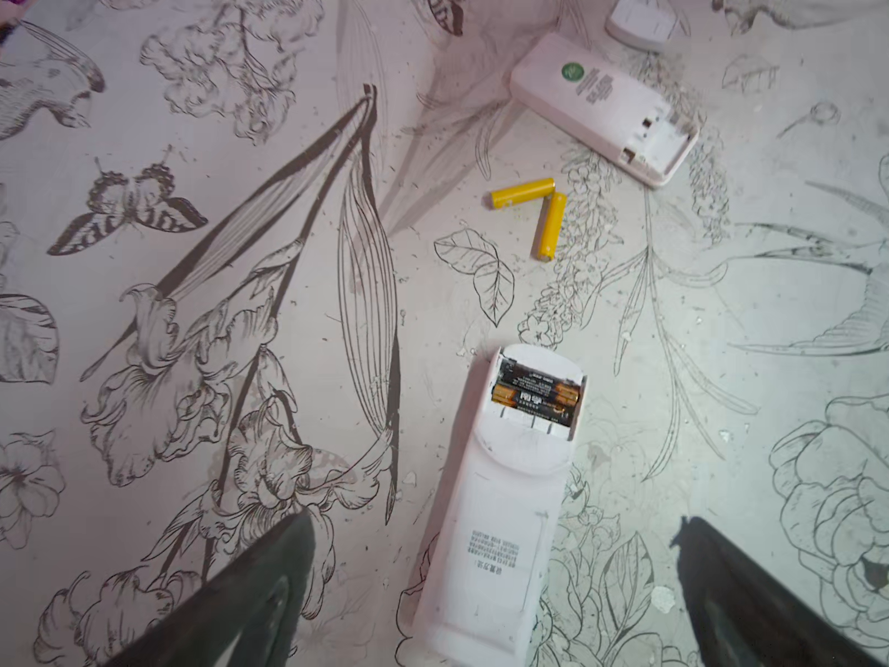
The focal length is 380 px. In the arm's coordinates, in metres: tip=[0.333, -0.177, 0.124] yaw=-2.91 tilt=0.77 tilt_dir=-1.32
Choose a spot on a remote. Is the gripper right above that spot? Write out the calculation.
Remote: at (500, 520)
Where the gripper would land: (493, 496)
Offset right in the image ≈ 0.004 m
Offset up in the image ≈ -0.011 m
Image right, in the arm's axes = (cos(yaw), sin(yaw)) = (cos(-2.91), sin(-2.91)) = (-0.973, -0.230)
Image up, in the arm's axes = (-sin(yaw), cos(yaw)) = (0.230, -0.973)
Move = offset right × image right + offset up × image up = 0.004 × (-0.973, -0.230) + (-0.011) × (0.230, -0.973) = (-0.006, 0.010) m
Goal = tip + move = (0.333, -0.177) + (-0.006, 0.010) = (0.327, -0.167) m
Distance to move = √((-0.006)² + 0.010²) = 0.012 m
Lined up (within 0.02 m)? 0.012 < 0.02, so yes
